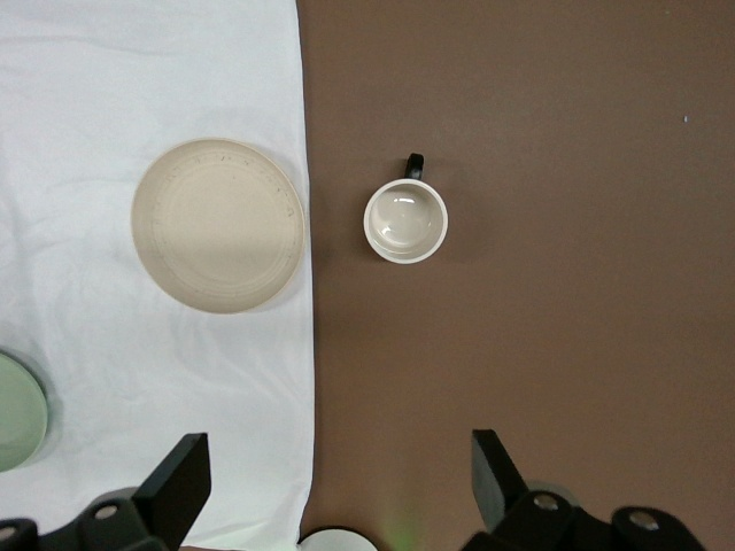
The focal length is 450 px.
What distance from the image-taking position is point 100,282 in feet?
2.021

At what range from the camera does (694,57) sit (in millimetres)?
532

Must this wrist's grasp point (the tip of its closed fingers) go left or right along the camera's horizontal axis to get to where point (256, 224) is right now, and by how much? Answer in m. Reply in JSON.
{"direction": "left", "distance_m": 0.139}

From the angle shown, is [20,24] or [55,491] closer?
[20,24]

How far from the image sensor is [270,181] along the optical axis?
573 millimetres

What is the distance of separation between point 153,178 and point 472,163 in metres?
0.411

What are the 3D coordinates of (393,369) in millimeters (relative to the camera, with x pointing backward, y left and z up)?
(-631, -32, -130)

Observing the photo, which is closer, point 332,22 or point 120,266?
point 332,22

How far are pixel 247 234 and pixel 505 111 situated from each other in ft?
1.205

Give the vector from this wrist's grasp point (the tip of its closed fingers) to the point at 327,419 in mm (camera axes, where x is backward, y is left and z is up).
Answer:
(-488, 52, -149)

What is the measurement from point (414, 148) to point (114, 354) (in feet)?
1.679

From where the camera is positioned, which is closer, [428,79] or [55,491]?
[428,79]

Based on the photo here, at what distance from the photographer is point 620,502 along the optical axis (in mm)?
662

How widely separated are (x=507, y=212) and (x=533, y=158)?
0.075m

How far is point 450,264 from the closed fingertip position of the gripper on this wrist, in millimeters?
456

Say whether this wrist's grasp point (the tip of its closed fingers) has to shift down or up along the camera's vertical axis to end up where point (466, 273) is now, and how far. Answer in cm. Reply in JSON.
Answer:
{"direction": "up", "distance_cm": 6.4}

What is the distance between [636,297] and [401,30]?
0.464 meters

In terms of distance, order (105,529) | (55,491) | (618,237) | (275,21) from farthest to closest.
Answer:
(55,491) > (618,237) > (275,21) > (105,529)

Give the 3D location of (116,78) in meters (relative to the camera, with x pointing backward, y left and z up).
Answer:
(-0.560, 0.323, 0.253)

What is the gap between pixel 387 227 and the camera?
58.4 cm

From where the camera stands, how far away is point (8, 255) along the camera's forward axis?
2.009 ft

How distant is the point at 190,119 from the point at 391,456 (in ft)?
1.790

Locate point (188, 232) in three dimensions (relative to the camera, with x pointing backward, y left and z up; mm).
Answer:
(-591, 242, 60)

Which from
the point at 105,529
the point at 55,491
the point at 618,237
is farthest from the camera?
the point at 55,491

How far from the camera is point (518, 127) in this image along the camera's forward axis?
0.558 metres

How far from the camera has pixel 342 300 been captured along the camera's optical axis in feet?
2.013

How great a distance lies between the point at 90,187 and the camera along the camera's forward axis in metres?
0.590
